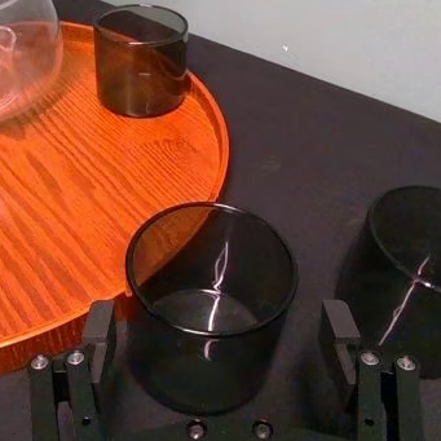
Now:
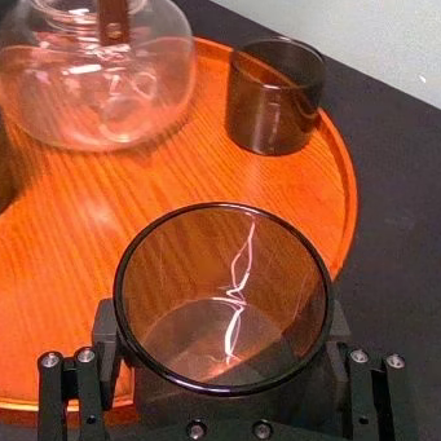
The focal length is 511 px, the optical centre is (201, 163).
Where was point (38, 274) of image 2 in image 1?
out of view
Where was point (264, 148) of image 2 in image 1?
[138, 110]
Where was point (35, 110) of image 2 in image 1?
out of view
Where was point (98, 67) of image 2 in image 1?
out of view
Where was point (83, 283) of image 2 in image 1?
out of view
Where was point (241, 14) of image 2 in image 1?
[112, 3]
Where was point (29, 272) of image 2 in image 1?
out of view
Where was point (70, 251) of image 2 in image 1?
out of view
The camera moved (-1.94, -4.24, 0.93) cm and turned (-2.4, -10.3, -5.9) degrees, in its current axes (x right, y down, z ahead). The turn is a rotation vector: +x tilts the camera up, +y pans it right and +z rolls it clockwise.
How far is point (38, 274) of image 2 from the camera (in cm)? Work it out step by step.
In image 1: out of view, so can't triangulate
Estimated depth ≈ 27.9 cm
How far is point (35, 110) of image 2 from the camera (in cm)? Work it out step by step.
In image 1: out of view, so can't triangulate
Estimated depth ≈ 32.8 cm
